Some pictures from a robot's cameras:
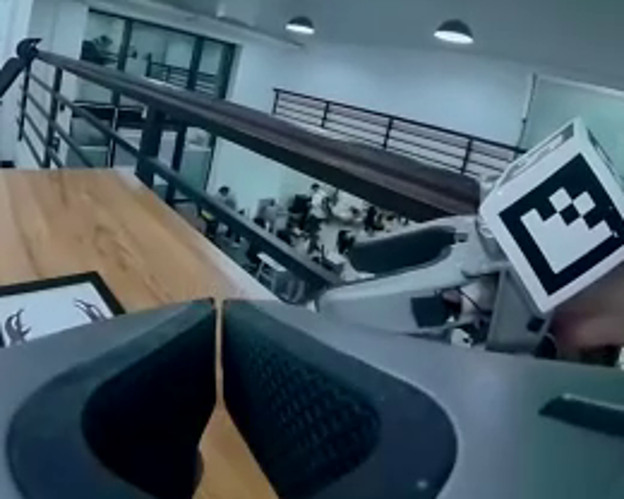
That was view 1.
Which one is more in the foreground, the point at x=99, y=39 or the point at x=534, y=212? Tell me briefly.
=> The point at x=534, y=212 is the nearer one.
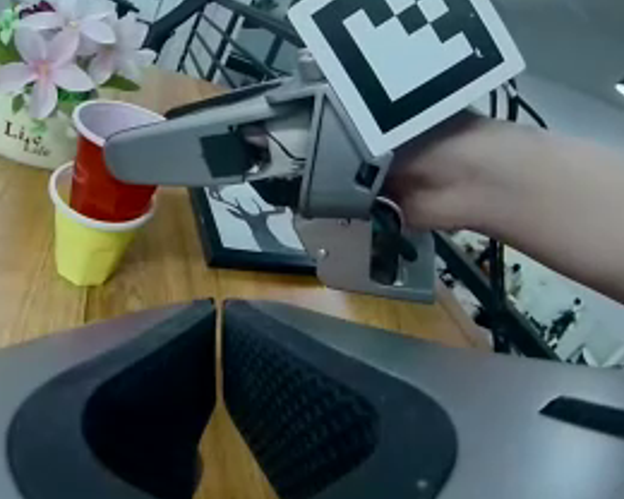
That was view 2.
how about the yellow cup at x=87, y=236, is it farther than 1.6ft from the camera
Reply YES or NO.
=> NO
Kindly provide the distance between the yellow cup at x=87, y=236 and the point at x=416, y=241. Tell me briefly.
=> ~0.6ft
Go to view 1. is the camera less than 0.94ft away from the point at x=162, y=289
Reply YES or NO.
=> NO
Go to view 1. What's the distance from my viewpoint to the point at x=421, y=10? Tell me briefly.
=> That's 16.9ft.
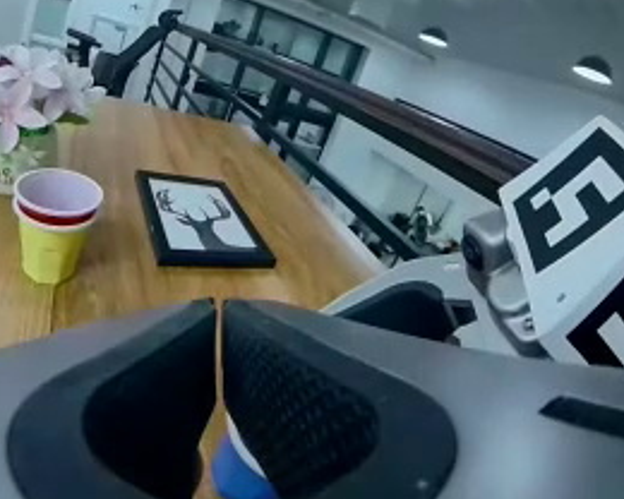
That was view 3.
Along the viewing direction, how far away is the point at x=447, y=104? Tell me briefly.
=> I'd say 20.4ft.
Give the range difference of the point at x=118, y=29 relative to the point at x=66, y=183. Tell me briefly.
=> Approximately 10.9ft.
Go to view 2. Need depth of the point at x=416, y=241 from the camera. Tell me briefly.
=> It's roughly 0.7ft from the lens.
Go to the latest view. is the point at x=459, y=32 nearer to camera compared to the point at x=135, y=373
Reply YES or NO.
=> NO
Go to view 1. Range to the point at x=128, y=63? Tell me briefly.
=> It's roughly 15.6ft from the lens.
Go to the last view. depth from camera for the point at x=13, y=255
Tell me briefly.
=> Roughly 0.9ft from the viewpoint.
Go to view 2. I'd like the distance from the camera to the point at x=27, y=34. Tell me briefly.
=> 0.6ft, roughly.
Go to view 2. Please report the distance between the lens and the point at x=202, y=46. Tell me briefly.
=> Roughly 8.2ft from the viewpoint.
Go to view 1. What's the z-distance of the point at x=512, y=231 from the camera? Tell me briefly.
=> I'd say 0.6ft.
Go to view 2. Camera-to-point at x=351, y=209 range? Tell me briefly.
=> Depth: 0.5ft.
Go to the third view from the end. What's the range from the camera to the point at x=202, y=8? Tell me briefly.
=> I'd estimate 15.1ft.
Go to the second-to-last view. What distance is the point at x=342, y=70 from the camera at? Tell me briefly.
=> I'd say 0.4ft.
